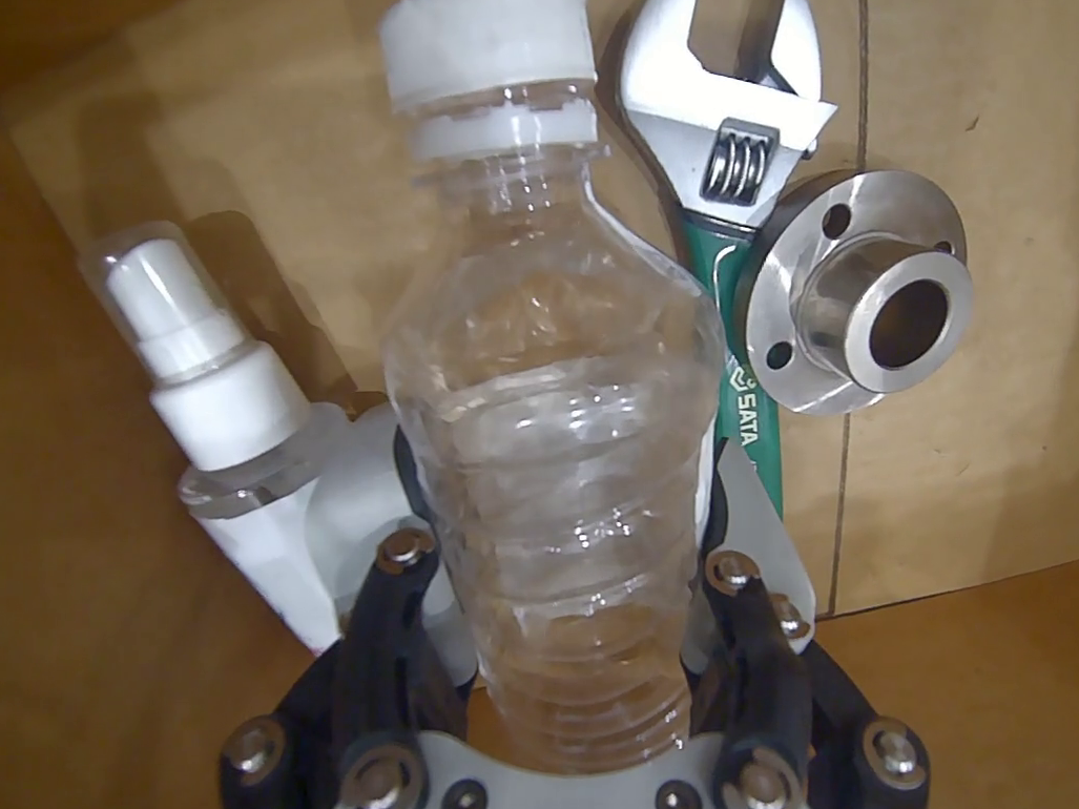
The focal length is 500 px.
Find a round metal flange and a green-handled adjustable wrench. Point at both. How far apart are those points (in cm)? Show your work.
Round metal flange: at (858, 297), depth ≈ 10.1 cm
Green-handled adjustable wrench: at (730, 152), depth ≈ 10.2 cm
Difference across the image ≈ 4.0 cm
Depth difference = 10.2 - 10.1 = 0.1 cm
Total distance = √(difference across the image² + depth difference²) = √(4.0² + 0.1²) = 4.0 cm
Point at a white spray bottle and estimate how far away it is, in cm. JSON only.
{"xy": [208, 364], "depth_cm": 10.4}
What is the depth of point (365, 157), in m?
0.107
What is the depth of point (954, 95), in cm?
10.7
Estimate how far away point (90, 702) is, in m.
0.098
